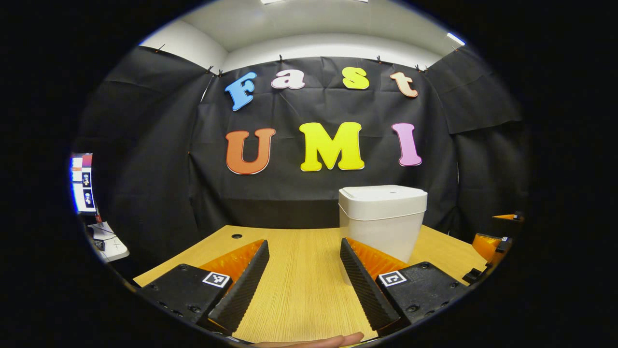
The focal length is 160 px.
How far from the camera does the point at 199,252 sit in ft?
1.35

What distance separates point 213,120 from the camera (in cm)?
78.3

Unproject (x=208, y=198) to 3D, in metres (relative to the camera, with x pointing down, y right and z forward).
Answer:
(0.139, -0.586, 0.769)

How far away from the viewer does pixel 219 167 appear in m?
0.78

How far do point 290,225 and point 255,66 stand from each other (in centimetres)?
126.6

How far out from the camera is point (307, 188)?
787 millimetres

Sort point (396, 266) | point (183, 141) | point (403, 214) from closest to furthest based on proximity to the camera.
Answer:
point (396, 266), point (403, 214), point (183, 141)

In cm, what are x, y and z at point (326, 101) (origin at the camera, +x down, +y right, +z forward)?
(-51.9, 11.1, 81.6)

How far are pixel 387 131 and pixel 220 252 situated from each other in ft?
3.53

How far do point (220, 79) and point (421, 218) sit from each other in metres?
1.42

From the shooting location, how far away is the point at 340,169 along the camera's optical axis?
2.624 ft

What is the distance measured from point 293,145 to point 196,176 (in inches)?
24.62

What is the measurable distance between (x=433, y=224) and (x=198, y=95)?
186.8 cm

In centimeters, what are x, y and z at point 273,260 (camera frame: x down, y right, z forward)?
(31.6, -11.4, 44.0)

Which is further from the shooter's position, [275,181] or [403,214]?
[275,181]

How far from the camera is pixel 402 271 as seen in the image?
0.07 m

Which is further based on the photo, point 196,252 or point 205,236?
point 205,236

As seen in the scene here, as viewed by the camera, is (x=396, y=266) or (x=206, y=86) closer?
(x=396, y=266)

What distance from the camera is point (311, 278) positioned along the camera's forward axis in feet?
1.14

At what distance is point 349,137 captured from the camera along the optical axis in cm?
80.8

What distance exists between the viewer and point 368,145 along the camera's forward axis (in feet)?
2.63

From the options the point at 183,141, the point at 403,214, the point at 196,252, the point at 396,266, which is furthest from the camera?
the point at 183,141

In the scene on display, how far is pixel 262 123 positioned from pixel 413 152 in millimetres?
916
